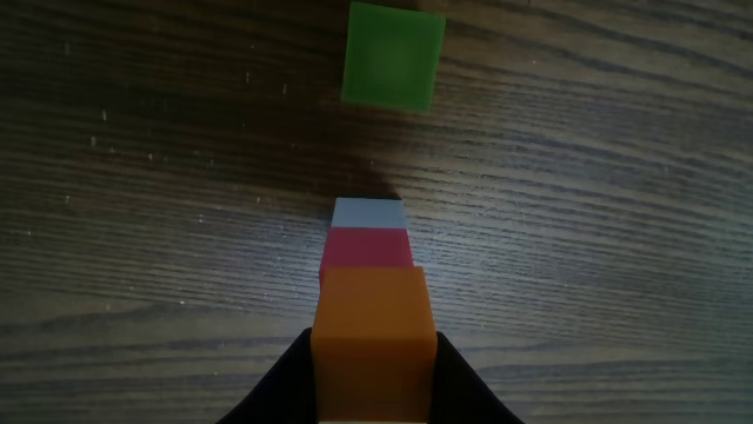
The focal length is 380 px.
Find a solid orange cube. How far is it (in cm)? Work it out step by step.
Position in the image: (374, 333)
Endpoints: (312, 345), (435, 345)
Size in pixels = 435 - 312 = 123 px
True size ≈ 2.6 cm
Depth = focal length × true size / size in pixels = 380 × 2.6 / 123 = 8.0 cm
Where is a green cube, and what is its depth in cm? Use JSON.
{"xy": [391, 80], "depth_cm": 11.2}
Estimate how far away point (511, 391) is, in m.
0.191
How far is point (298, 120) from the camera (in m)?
0.138
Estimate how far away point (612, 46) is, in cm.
13.1
